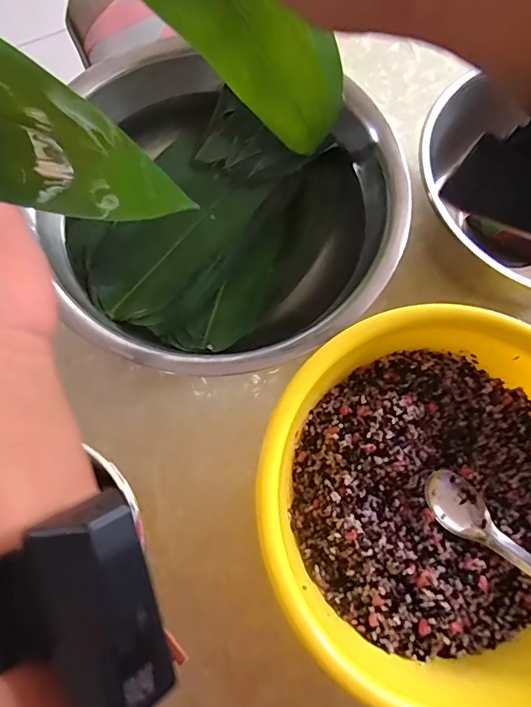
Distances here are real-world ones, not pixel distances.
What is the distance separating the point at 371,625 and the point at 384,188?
35.3 centimetres

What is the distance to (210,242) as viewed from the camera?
0.439 meters

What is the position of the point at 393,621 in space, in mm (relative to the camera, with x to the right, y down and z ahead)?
(94, 197, 356)

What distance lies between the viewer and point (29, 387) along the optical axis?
177mm

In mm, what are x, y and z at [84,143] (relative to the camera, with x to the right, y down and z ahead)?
(-112, -129, 278)

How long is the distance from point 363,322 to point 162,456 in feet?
0.715

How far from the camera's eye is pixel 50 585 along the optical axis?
144 mm

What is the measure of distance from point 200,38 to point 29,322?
221mm

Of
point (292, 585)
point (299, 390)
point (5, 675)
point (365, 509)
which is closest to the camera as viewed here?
point (5, 675)

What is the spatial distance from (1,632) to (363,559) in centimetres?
27.5

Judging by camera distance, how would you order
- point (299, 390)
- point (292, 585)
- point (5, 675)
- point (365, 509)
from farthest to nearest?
point (365, 509) → point (299, 390) → point (292, 585) → point (5, 675)

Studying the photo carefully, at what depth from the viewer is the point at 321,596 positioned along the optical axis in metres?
0.359

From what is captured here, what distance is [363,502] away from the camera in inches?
15.23

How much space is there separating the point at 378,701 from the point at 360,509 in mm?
123

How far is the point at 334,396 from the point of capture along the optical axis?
1.353ft

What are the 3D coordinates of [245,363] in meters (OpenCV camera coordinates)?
(-0.016, 0.007, 0.353)

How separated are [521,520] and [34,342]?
37.8 cm

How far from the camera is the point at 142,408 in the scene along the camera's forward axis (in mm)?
436

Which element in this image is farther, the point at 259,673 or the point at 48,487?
the point at 259,673

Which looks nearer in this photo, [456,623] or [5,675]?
[5,675]

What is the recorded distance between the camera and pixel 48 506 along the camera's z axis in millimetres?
171

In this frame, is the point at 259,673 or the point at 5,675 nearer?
the point at 5,675

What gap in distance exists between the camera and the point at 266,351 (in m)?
0.356
